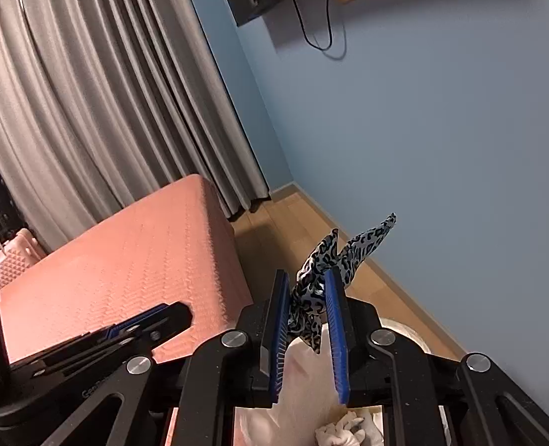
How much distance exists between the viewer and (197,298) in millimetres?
618

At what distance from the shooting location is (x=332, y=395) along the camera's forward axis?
48.1 centimetres

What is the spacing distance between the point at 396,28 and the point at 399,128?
21.8 cm

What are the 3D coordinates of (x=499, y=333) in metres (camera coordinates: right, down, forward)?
(0.490, 0.257, 0.524)

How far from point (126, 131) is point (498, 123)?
1.73m

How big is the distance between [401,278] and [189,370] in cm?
100.4

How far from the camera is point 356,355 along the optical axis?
75mm

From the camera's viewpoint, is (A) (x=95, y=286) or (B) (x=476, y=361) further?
(A) (x=95, y=286)

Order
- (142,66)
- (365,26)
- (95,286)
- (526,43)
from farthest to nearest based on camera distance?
(142,66) → (95,286) → (365,26) → (526,43)

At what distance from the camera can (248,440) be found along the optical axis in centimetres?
30.7

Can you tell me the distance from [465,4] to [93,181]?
191.0 cm

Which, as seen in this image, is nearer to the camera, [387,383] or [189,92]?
[387,383]

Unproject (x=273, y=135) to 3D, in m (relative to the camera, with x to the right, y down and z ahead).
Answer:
(-0.013, -0.520, 1.796)

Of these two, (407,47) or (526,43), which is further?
(407,47)

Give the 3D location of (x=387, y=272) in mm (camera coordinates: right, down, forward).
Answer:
(408, 185, 1065)

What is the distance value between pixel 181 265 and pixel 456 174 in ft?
2.11

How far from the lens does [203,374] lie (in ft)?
0.23

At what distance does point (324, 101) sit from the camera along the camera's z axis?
0.88 meters

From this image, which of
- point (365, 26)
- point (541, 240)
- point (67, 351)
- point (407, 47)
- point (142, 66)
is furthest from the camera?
point (142, 66)

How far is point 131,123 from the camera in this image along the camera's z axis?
1551 millimetres

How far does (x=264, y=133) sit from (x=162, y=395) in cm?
181.5

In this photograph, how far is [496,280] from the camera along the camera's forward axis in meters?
0.48

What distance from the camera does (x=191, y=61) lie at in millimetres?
1550
